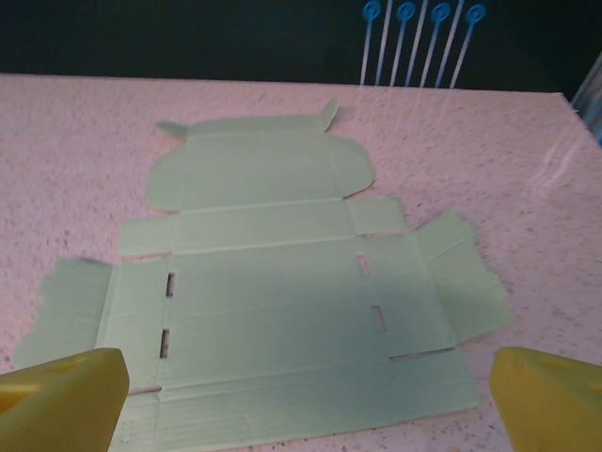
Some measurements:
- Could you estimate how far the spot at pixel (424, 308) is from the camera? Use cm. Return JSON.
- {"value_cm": 25.7}
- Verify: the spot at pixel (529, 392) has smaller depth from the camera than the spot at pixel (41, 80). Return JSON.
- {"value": true}
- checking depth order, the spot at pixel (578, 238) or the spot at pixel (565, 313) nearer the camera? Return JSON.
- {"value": "spot at pixel (565, 313)"}
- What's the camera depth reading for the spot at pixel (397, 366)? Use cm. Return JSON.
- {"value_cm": 23.3}
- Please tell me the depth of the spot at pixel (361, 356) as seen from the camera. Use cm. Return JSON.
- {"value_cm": 23.7}
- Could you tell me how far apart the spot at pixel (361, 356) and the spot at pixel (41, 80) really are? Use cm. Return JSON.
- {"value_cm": 51.3}
